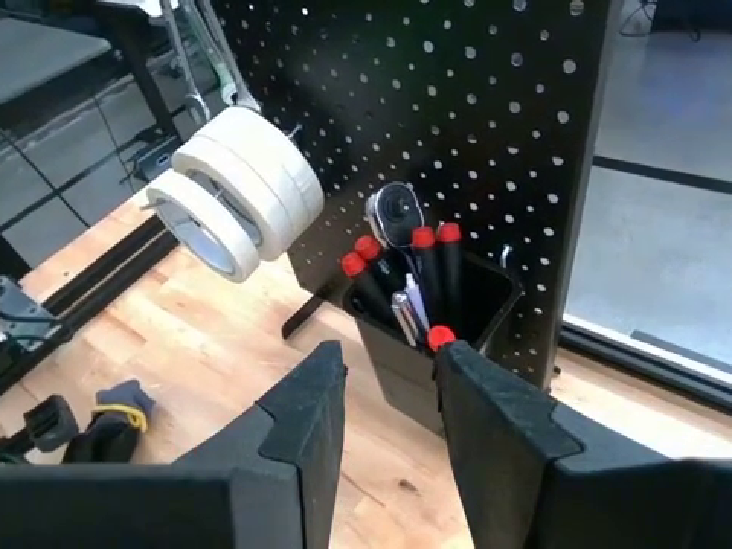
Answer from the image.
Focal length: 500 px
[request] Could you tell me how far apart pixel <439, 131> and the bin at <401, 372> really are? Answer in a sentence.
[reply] They're about 6.4 inches apart.
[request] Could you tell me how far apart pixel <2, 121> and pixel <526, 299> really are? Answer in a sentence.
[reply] They're about 35.5 inches apart.
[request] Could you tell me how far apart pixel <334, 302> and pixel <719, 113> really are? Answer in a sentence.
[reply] They're about 89.5 inches apart.
